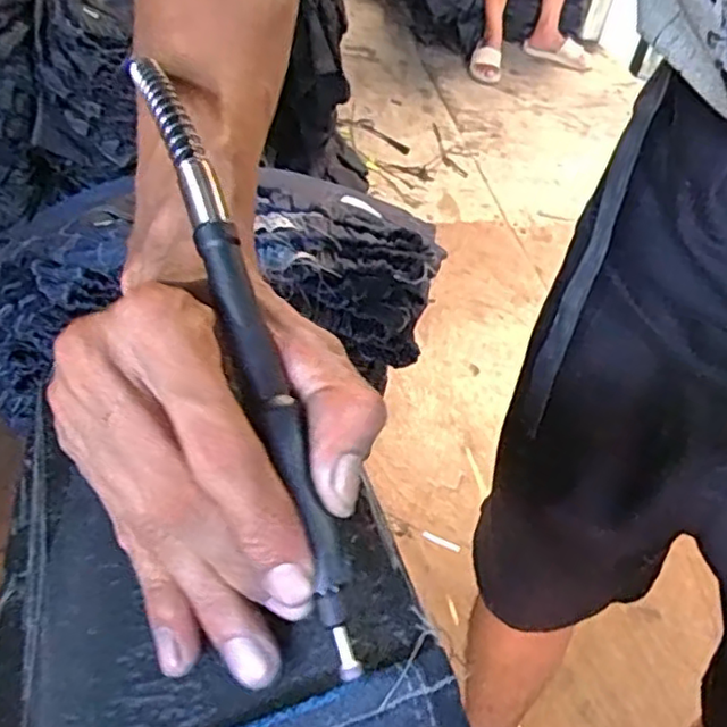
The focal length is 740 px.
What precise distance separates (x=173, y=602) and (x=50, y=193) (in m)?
1.338

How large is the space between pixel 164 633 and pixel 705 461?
1.195 feet

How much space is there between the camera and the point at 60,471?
0.911 feet

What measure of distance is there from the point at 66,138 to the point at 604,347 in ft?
3.781

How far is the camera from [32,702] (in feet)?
0.721

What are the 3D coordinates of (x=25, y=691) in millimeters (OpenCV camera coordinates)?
(-102, 99, 223)

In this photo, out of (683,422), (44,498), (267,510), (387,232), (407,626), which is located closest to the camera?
(267,510)

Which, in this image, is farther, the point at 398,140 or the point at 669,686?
the point at 398,140

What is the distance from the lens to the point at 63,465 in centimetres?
28.1

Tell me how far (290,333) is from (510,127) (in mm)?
2546

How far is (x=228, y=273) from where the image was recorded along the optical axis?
0.777 feet

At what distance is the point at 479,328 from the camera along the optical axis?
5.867ft

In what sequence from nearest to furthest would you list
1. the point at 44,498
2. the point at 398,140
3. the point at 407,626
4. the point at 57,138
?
the point at 407,626 → the point at 44,498 → the point at 57,138 → the point at 398,140

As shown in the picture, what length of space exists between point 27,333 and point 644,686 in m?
1.059

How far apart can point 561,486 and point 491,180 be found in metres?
1.909

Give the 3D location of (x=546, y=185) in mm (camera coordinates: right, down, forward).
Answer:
(579, -561, 2331)

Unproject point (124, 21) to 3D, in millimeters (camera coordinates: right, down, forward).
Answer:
(-425, -608, 1313)

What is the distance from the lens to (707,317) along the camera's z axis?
0.411 meters

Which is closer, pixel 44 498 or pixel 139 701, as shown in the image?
pixel 139 701

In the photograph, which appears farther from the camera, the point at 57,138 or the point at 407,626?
the point at 57,138

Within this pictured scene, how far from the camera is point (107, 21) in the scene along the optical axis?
4.205 ft

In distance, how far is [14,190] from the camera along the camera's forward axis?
131.2cm

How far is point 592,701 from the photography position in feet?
3.801
